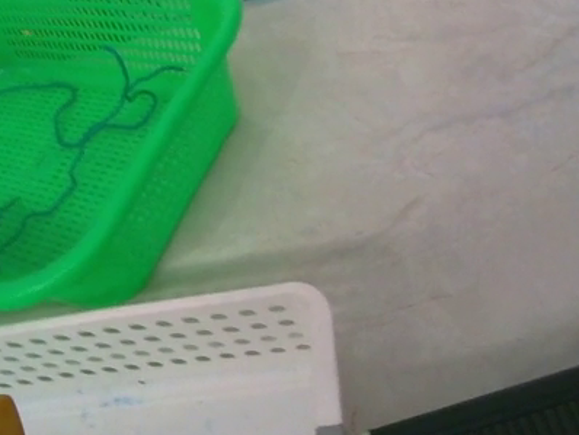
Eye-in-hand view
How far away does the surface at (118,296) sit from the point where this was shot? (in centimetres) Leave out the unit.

37.2

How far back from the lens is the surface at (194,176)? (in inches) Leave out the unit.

15.8

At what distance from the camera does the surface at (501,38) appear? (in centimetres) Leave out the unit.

41.7

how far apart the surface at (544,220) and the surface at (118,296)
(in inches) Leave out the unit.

10.6

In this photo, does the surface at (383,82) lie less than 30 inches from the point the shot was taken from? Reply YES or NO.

YES

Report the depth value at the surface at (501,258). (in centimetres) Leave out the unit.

32.8

